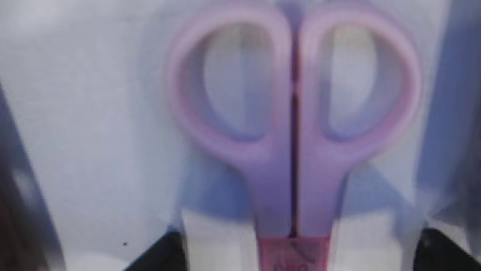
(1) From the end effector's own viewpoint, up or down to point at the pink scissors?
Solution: Camera frame says up.
